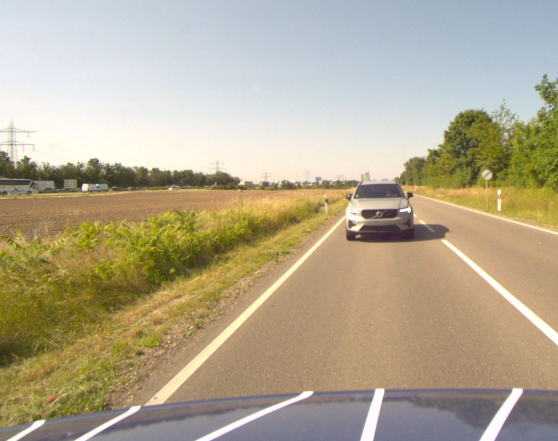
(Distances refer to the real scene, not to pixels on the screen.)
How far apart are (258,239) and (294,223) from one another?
557 cm

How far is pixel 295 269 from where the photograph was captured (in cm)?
828

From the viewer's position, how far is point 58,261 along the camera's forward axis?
7.58 m

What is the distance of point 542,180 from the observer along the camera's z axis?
70.8 feet

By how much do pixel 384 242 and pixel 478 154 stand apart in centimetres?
3230

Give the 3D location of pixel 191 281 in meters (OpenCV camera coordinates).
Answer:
(-1.50, 1.14, 8.54)

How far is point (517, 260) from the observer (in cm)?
756

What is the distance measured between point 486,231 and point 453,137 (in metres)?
31.3

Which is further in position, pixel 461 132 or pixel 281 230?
pixel 461 132

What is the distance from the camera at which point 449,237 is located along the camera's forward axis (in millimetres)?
11186

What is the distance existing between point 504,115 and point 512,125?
2.08 metres

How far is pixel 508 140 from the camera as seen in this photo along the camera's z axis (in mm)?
30162

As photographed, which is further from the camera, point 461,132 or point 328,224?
point 461,132

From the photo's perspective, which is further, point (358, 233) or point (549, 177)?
point (549, 177)

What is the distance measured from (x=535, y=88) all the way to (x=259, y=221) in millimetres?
16194

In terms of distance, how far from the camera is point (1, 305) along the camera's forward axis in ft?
18.5

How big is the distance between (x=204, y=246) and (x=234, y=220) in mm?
3044

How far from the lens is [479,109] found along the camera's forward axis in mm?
38377

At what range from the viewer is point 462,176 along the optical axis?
39344 mm

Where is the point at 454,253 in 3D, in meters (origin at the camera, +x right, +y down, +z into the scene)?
(4.02, 0.80, 8.71)

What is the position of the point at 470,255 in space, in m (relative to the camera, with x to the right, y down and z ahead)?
(4.26, 0.81, 8.38)

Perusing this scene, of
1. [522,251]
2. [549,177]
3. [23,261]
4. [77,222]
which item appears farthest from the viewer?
[77,222]

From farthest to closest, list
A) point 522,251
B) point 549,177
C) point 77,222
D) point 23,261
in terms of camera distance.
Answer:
point 77,222 > point 549,177 > point 522,251 > point 23,261
